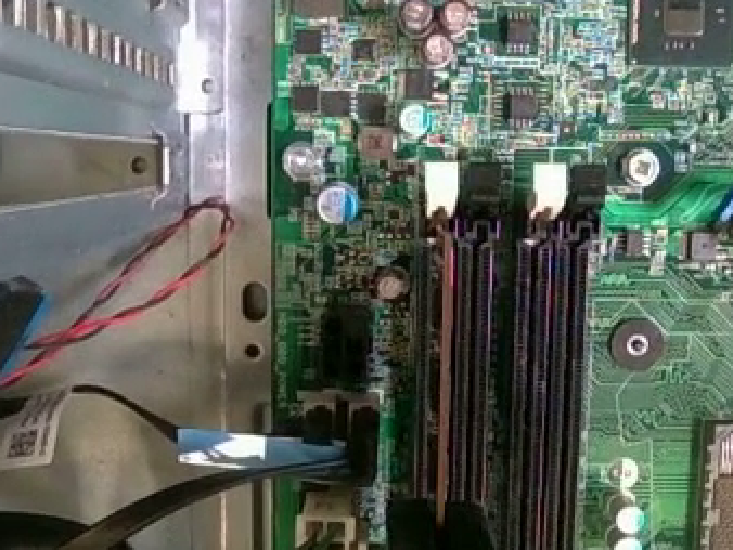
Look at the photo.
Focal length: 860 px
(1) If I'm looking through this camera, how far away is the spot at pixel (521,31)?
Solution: Approximately 177 millimeters.
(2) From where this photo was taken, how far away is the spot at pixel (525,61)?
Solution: Approximately 179 millimeters.
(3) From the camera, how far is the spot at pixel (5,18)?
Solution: Approximately 92 millimeters.
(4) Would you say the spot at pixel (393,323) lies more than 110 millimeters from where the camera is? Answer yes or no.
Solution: Yes.
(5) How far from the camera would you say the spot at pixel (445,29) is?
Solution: Approximately 172 millimeters.
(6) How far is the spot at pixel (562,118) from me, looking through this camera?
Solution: Approximately 181 millimeters.
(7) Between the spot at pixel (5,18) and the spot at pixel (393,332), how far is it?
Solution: Approximately 111 millimeters.
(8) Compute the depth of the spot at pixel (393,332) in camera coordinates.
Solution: Approximately 185 millimeters.
